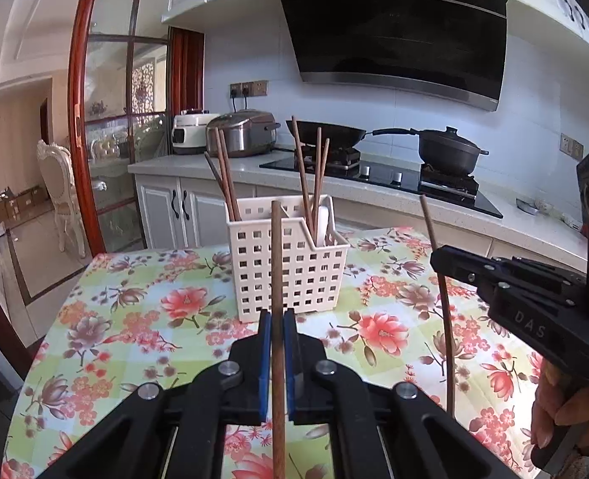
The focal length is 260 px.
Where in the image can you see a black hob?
(384, 177)

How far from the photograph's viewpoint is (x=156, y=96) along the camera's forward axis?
127.1cm

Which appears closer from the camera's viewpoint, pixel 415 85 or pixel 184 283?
pixel 184 283

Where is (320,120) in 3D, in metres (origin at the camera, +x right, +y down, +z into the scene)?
(0.137, -0.593, 1.207)

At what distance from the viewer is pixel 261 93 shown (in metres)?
1.273

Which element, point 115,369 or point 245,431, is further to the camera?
point 115,369

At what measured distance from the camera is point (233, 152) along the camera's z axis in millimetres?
1073

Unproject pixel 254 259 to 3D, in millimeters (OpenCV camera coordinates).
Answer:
(-46, 23, 294)

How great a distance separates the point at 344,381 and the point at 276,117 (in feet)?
4.653

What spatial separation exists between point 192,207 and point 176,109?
2.782 feet

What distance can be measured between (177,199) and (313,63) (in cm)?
85.8

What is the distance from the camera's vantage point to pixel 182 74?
1.308 metres

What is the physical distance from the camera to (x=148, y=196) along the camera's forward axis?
1119 millimetres

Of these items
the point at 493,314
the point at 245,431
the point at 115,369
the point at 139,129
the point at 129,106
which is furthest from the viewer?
the point at 139,129

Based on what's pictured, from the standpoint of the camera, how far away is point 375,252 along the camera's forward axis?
54.2 cm

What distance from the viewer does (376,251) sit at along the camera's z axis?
54.3cm

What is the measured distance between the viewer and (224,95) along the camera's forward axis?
1.372m

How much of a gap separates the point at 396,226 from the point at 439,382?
482mm
